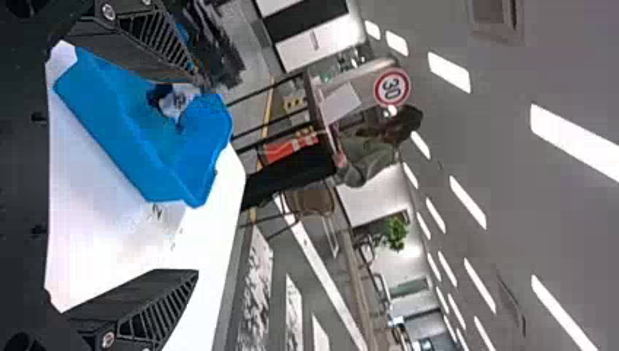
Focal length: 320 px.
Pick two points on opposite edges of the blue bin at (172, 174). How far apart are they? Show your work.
Physical size: about 21.8 cm
Edges: (72, 110), (216, 159)
Size in pixels = sqrt((216 - 72)^2 + (159 - 110)^2) = 152 px
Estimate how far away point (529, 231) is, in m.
3.637
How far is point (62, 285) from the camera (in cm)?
29.2
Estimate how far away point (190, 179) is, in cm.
49.6
